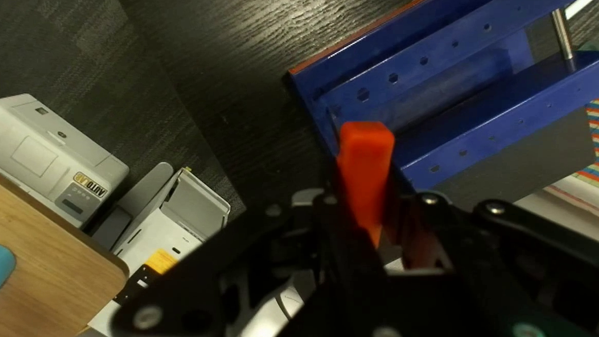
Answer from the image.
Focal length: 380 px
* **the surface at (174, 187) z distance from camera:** 117.3 centimetres
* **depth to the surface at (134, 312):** 8.4 centimetres
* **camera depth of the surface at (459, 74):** 29.6 centimetres
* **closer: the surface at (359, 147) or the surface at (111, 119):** the surface at (359, 147)
